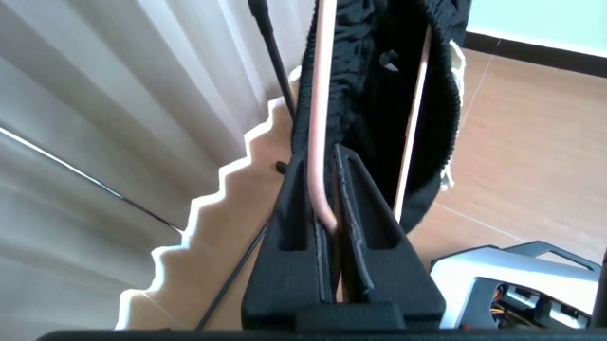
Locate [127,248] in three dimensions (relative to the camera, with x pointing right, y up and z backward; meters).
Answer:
(-0.612, -0.264, -1.073)

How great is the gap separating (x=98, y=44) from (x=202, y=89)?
38.8 cm

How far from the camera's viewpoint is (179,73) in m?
1.000

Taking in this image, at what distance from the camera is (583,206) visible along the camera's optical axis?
3.395 feet

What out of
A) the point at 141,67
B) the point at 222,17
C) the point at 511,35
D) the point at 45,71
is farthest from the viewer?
the point at 511,35

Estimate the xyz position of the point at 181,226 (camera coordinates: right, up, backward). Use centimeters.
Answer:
(-50.0, -22.2, -127.3)

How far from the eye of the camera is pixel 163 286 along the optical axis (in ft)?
4.021

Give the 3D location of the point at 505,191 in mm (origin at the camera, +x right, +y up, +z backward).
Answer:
(740, -68, -1122)

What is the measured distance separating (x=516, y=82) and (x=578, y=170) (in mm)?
454

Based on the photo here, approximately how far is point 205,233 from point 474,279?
99.4cm

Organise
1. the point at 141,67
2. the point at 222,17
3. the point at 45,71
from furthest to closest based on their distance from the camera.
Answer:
the point at 222,17 > the point at 141,67 > the point at 45,71

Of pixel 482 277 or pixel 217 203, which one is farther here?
pixel 217 203

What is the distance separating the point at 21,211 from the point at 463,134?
147.0 cm

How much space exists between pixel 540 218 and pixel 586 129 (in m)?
0.431

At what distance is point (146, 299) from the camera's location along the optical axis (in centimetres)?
120.7

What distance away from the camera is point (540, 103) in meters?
1.260

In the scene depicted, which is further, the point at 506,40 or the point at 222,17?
the point at 506,40

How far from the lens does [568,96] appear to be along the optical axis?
4.093 feet

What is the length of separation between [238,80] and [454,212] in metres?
0.975

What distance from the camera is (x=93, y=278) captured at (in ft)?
3.250

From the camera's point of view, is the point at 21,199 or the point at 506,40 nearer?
the point at 21,199

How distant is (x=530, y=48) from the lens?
1.321 m

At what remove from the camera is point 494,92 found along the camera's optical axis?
1.340 metres
